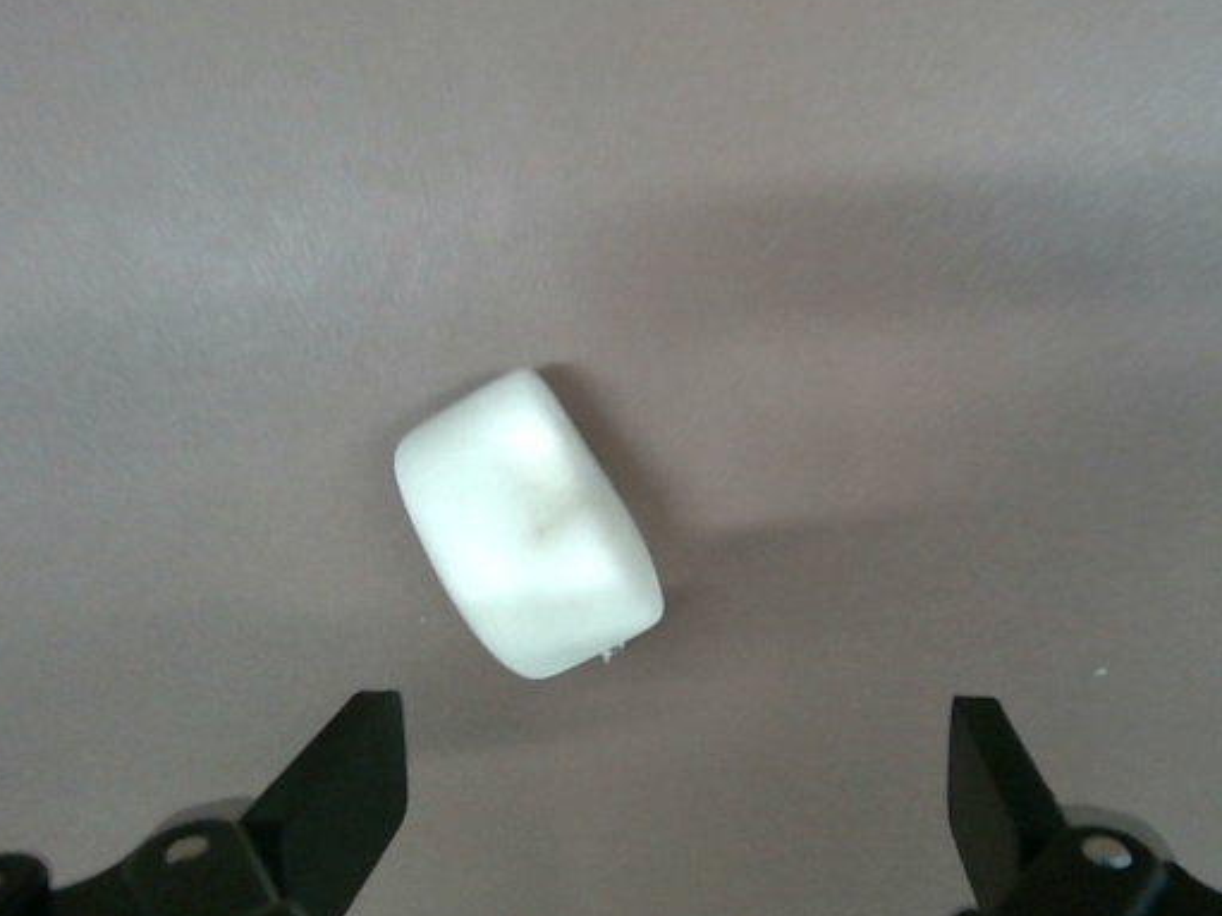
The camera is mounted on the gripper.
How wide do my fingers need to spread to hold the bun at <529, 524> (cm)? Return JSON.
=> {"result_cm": 3.9}
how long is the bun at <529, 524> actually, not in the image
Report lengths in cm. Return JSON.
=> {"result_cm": 6.2}
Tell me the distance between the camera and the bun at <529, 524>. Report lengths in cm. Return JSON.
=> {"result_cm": 18.6}
